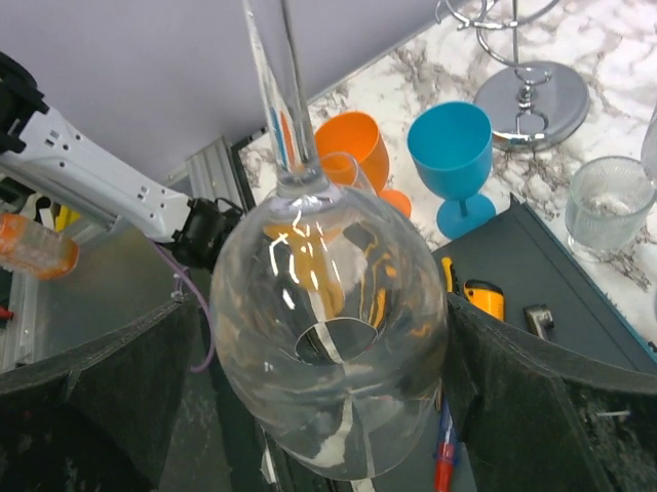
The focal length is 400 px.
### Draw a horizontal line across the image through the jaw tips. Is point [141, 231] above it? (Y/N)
Y.

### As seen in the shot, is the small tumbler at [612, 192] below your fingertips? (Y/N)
N.

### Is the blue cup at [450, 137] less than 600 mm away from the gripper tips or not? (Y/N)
Y.

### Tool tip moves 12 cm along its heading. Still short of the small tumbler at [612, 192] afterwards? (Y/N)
Y.

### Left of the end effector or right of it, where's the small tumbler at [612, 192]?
Right.

